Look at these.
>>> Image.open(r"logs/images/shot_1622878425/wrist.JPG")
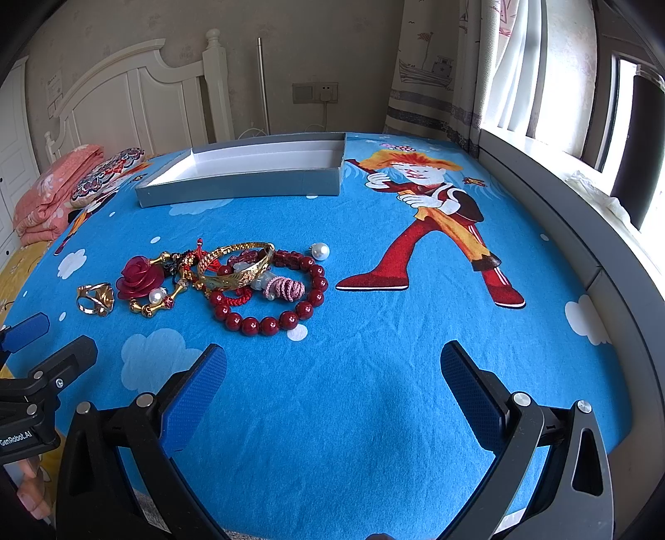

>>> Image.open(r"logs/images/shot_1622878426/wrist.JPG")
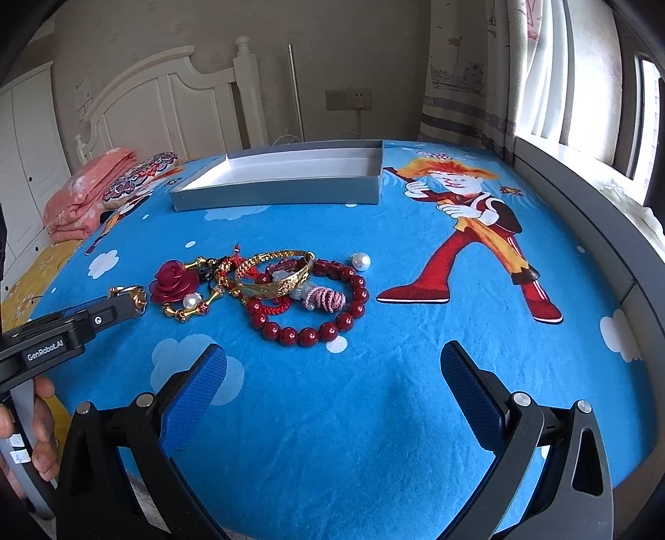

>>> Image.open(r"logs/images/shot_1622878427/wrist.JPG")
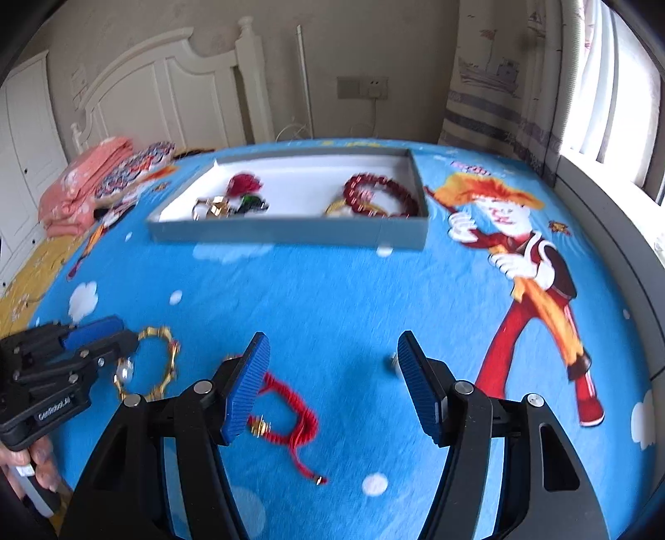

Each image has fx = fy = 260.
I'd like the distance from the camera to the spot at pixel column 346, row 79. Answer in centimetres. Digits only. 71.0
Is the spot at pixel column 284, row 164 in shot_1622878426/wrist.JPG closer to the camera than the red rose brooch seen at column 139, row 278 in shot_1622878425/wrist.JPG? no
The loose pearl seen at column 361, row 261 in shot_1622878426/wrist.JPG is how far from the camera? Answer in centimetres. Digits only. 19.1
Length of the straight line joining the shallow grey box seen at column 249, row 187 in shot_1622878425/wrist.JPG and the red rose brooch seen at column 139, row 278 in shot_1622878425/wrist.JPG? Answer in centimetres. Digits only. 15.9
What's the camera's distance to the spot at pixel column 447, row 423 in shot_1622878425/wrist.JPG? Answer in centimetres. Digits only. 11.1
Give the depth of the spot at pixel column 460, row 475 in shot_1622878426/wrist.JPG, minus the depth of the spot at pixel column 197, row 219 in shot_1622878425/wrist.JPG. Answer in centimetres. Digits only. -16.9
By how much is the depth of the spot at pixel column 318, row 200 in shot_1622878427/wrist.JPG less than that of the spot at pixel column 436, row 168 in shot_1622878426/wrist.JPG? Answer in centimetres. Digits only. 7.0
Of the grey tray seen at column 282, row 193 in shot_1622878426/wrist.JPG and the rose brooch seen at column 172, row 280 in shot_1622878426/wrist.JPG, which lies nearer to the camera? rose brooch
